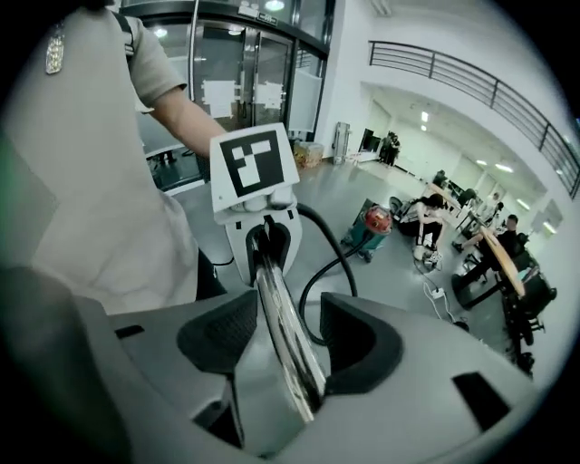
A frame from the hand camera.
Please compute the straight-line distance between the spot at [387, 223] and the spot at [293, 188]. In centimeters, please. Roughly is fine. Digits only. 147
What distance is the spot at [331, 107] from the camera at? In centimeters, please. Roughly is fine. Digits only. 242
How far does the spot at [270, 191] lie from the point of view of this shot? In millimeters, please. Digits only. 137
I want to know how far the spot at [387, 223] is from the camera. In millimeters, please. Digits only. 1082
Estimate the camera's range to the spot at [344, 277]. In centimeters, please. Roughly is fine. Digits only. 112
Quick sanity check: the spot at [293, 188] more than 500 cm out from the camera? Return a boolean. False
